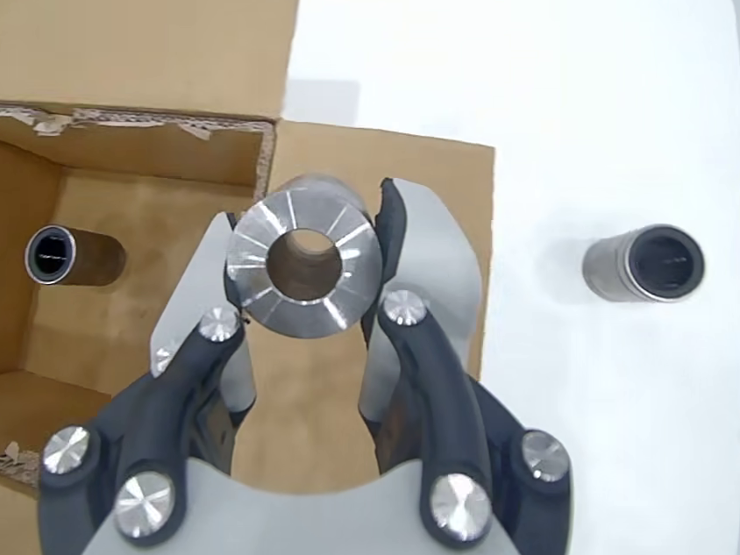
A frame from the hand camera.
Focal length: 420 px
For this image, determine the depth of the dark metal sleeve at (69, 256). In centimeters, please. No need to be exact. Its depth is about 35 cm.
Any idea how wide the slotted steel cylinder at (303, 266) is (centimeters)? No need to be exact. Something like 3 cm.
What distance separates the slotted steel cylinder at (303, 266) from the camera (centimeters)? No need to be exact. 10 cm or so.
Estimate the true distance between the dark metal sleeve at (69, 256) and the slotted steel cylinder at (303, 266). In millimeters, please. Roughly 320 mm.
